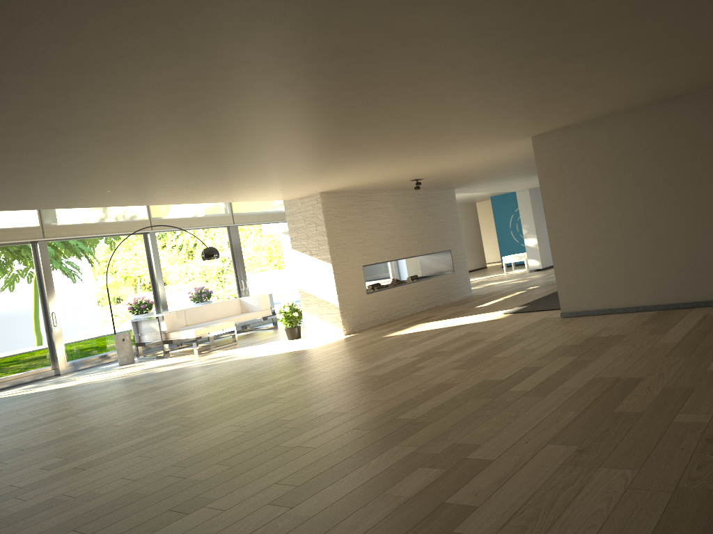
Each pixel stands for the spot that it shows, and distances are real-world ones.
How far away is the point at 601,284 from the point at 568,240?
561 mm

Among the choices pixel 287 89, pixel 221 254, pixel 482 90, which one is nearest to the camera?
pixel 287 89

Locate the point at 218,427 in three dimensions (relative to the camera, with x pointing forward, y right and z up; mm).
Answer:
(4223, -941, -1152)

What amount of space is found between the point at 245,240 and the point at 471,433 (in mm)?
9924

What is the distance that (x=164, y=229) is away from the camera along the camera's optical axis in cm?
1100

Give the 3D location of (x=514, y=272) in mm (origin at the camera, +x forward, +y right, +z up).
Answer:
(15499, 3959, -348)

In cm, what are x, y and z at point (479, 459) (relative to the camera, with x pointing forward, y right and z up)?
(275, 55, -89)

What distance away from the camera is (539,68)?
12.6 feet

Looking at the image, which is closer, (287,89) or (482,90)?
(287,89)

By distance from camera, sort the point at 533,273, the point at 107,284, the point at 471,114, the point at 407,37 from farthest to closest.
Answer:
the point at 533,273 > the point at 107,284 > the point at 471,114 > the point at 407,37

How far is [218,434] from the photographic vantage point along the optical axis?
4030mm

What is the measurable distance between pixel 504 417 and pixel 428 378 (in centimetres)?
135

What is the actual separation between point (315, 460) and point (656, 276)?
4.27 m

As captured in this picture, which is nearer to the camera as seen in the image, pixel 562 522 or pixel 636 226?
pixel 562 522

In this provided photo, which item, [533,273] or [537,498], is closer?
[537,498]

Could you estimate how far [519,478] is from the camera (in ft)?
8.06

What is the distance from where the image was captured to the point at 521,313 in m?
7.44

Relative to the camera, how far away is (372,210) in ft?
30.0

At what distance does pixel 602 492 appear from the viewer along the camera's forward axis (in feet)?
7.23

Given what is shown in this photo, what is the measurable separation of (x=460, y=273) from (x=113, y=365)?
5.95m

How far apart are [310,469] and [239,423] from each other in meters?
1.35

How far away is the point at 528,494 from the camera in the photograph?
229 centimetres

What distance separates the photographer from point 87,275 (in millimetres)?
9951
